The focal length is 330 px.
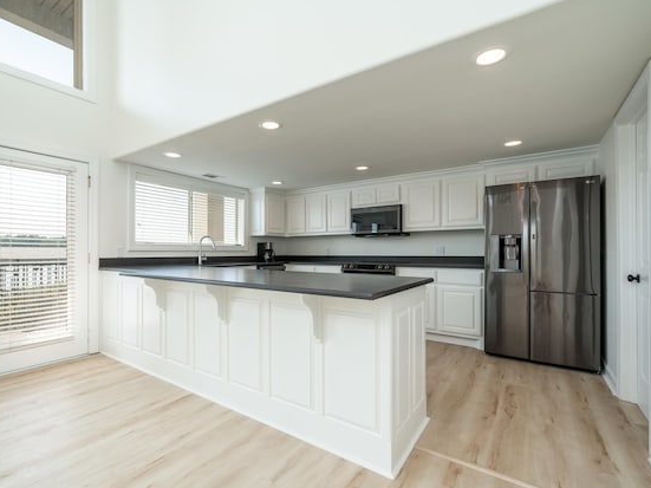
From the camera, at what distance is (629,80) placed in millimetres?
2126

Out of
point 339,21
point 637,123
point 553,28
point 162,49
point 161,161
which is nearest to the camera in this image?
point 553,28

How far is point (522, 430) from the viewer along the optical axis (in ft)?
6.84

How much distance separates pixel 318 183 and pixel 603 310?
11.7ft

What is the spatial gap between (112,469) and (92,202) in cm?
274

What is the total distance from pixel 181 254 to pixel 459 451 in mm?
3699

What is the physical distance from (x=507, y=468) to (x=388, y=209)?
10.9ft

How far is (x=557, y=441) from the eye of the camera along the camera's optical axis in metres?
1.98

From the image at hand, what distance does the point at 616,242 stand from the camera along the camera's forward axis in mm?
2699

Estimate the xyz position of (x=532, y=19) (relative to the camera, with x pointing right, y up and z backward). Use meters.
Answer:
(0.89, 0.97, -1.49)

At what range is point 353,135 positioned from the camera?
2.89m

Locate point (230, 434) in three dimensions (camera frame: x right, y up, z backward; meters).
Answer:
(-0.58, -1.16, -1.95)

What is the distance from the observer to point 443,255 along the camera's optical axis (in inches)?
182

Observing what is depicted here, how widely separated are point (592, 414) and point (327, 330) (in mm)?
1972

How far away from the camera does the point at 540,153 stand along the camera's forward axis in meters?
3.58

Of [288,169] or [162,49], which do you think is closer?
[162,49]

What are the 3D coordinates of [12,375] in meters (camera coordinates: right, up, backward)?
(-2.83, -1.19, -2.77)

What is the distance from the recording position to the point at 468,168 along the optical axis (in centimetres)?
411

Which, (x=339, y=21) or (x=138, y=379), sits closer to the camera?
(x=339, y=21)

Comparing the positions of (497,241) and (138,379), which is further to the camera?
(497,241)

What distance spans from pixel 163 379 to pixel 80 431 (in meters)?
0.81

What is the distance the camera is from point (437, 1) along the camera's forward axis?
1.61 m

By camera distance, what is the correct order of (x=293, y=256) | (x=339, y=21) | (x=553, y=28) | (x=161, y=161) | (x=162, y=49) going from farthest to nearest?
(x=293, y=256) > (x=161, y=161) > (x=162, y=49) > (x=339, y=21) > (x=553, y=28)
